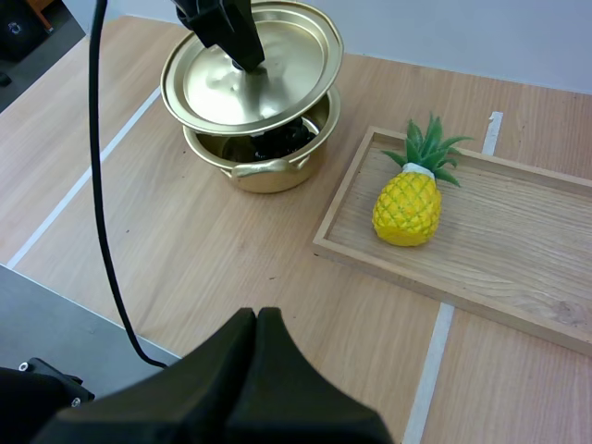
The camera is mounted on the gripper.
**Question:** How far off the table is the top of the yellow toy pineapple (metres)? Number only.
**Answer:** 0.068

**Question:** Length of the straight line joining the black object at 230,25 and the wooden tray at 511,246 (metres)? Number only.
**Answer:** 0.305

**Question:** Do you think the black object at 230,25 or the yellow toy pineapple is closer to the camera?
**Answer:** black object

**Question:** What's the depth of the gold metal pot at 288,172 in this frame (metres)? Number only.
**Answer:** 0.330

